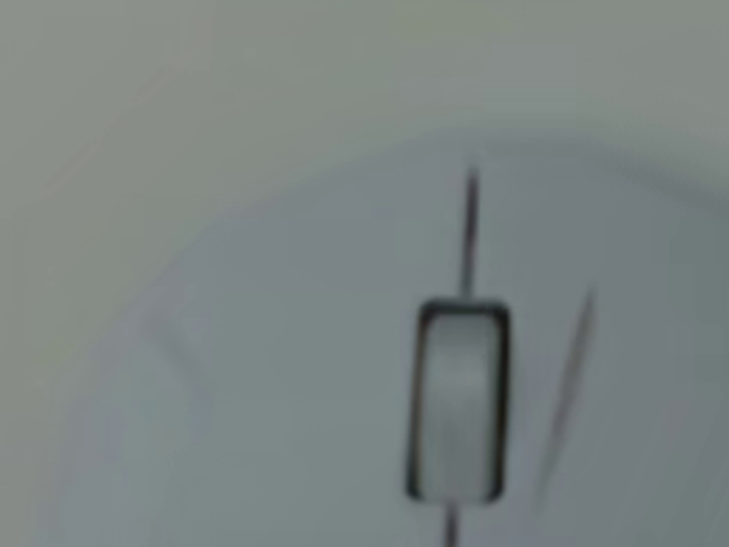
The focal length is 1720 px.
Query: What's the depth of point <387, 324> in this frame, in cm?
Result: Its depth is about 12.3 cm.
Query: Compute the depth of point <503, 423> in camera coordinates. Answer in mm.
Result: 119 mm.
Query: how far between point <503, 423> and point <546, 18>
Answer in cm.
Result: Around 4.5 cm.
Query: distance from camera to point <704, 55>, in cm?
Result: 14.7 cm or so.
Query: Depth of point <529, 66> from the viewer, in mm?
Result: Maybe 148 mm.
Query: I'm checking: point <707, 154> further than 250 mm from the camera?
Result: No
